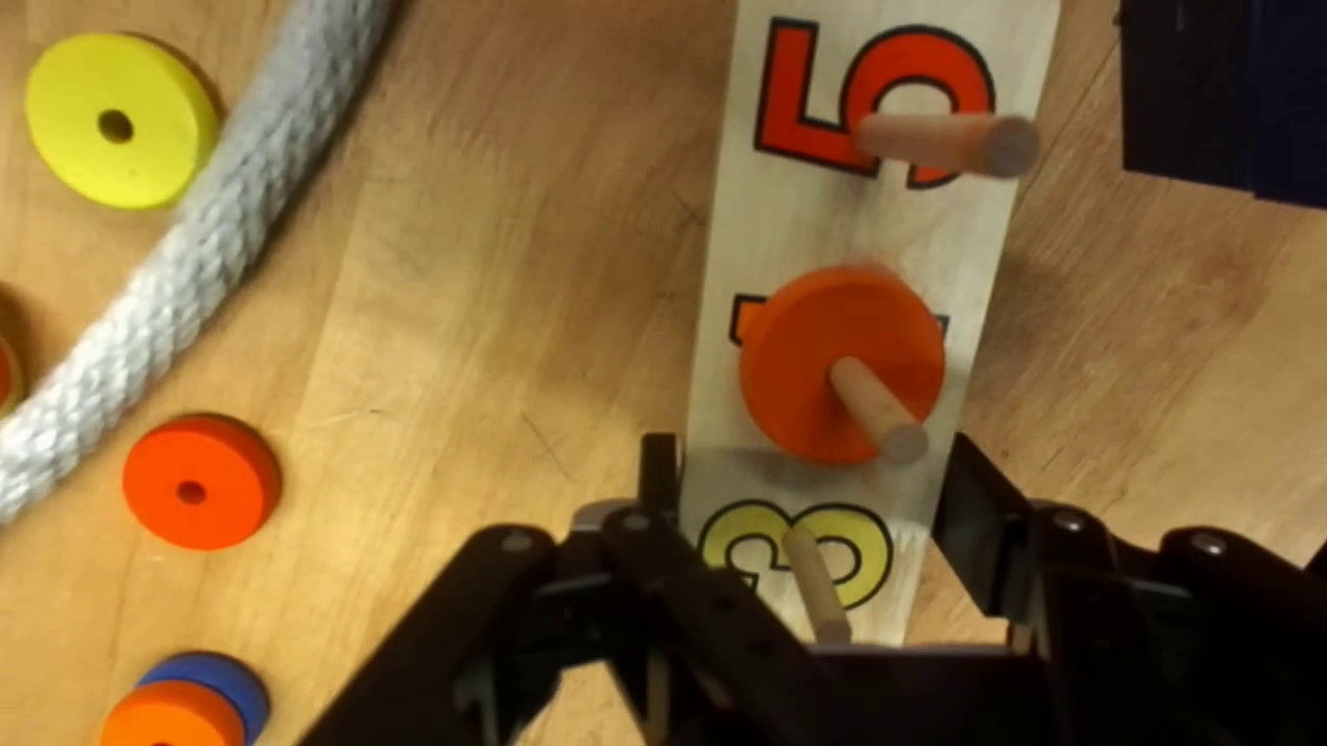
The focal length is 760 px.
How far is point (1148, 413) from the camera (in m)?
0.218
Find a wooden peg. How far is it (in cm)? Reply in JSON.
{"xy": [969, 143], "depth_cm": 9.0}
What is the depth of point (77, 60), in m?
0.161
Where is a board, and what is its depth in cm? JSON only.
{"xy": [836, 58], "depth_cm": 12.9}
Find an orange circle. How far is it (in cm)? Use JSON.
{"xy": [845, 312], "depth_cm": 13.7}
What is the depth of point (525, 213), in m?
0.188
